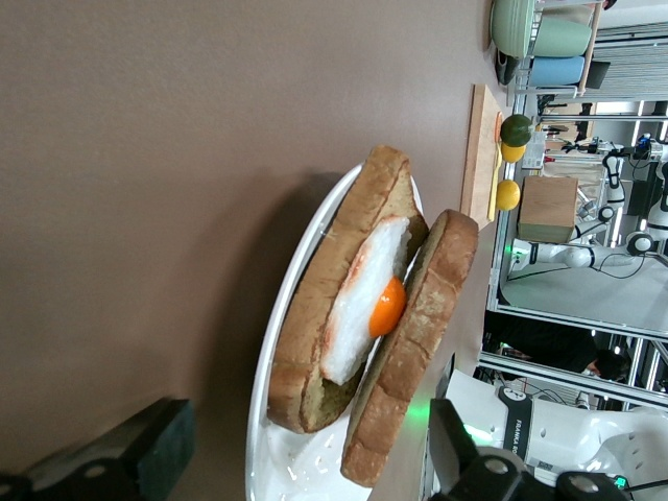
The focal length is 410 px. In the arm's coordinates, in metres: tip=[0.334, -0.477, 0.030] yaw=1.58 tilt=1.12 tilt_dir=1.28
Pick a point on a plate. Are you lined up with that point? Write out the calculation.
Plate: at (290, 467)
Going straight down, the gripper lands at: (298, 403)
Gap right in the picture: about 0.007 m
Gap up in the picture: about -0.048 m
Picture right, in the arm's axes = (cos(yaw), sin(yaw)) = (cos(1.58), sin(1.58)) = (-0.009, 1.000)
Picture up, in the arm's axes = (-sin(yaw), cos(yaw)) = (-1.000, -0.009)
Move = gap right * picture right + gap up * picture up = 0.007 * (-0.009, 1.000) + (-0.048) * (-1.000, -0.009) = (0.048, 0.007) m
Target = tip + move = (0.334, -0.477) + (0.048, 0.007) = (0.382, -0.470) m
Length of the move = sqrt(0.048^2 + 0.007^2) = 0.049 m
Lined up (within 0.02 m)? 0.049 >= 0.02, so no
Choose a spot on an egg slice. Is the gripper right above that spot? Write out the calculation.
Egg slice: at (370, 303)
Going straight down, the gripper lands at: (298, 403)
Gap right in the picture: about 0.041 m
Gap up in the picture: about 0.030 m
Picture right, in the arm's axes = (cos(yaw), sin(yaw)) = (cos(1.58), sin(1.58)) = (-0.009, 1.000)
Picture up, in the arm's axes = (-sin(yaw), cos(yaw)) = (-1.000, -0.009)
Move = gap right * picture right + gap up * picture up = 0.041 * (-0.009, 1.000) + 0.030 * (-1.000, -0.009) = (-0.030, 0.041) m
Target = tip + move = (0.334, -0.477) + (-0.030, 0.041) = (0.304, -0.436) m
Length of the move = sqrt((-0.030)^2 + 0.041^2) = 0.051 m
Lined up (within 0.02 m)? 0.051 >= 0.02, so no
